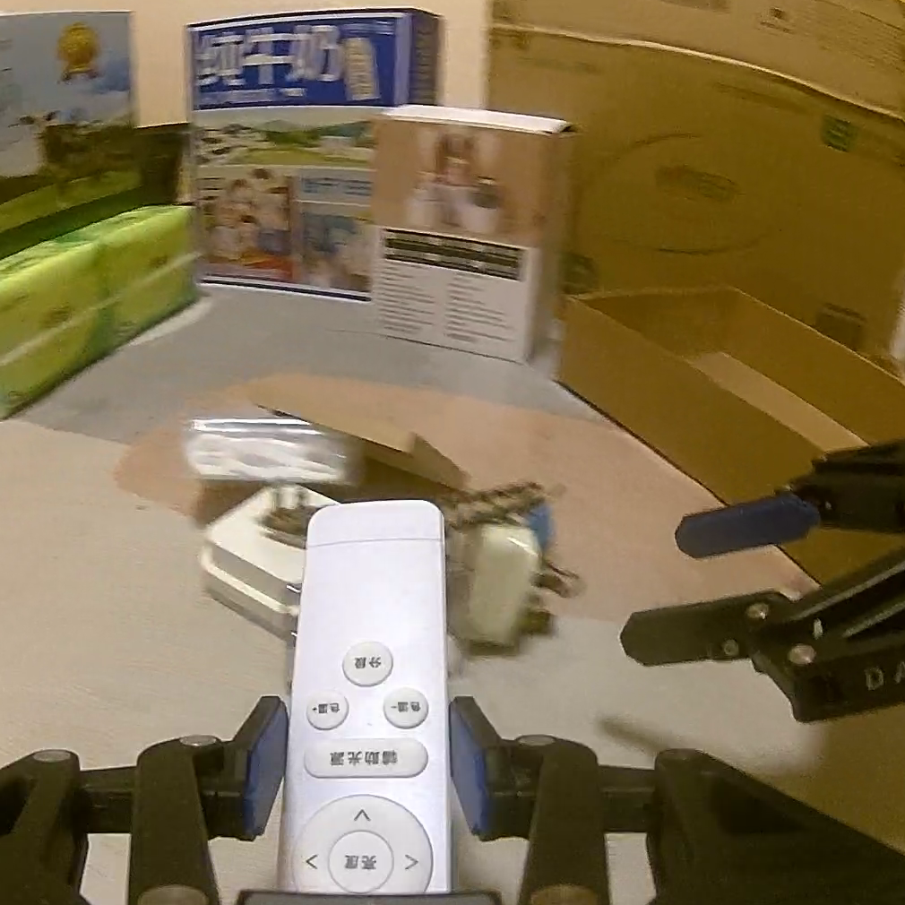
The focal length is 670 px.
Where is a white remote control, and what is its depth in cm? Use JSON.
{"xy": [369, 780], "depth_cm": 13.7}
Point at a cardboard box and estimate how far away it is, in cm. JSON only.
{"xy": [469, 197], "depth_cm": 42.4}
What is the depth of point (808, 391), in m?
0.457
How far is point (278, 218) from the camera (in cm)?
56.7
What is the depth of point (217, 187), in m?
0.567
